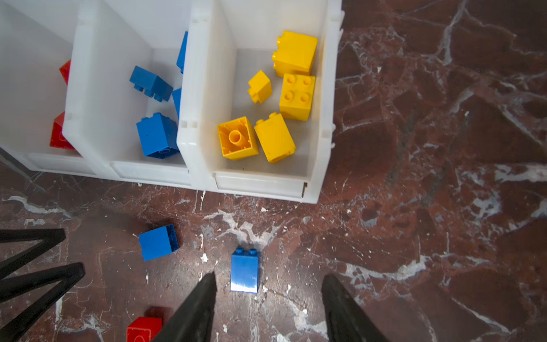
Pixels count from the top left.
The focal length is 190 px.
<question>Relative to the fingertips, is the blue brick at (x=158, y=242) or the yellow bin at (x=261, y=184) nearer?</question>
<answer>Looks like the yellow bin.</answer>
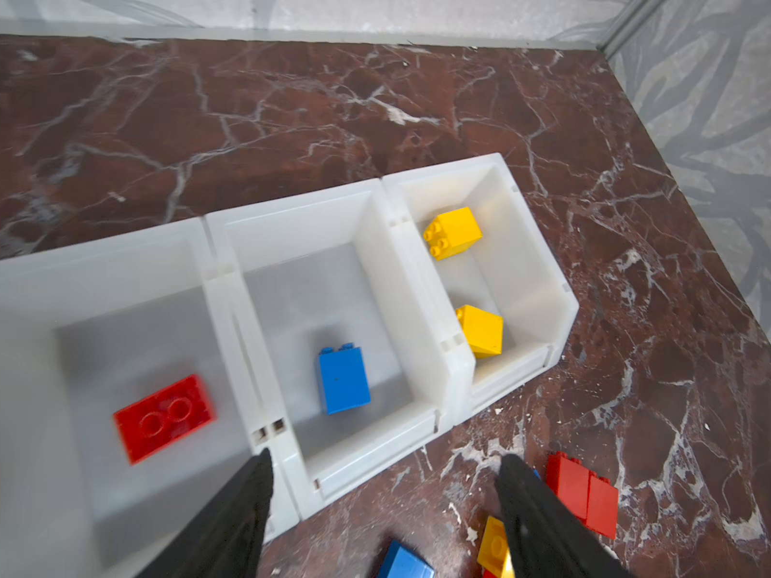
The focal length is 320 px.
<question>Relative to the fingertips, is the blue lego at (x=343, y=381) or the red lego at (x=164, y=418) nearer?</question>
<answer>Looks like the blue lego.</answer>
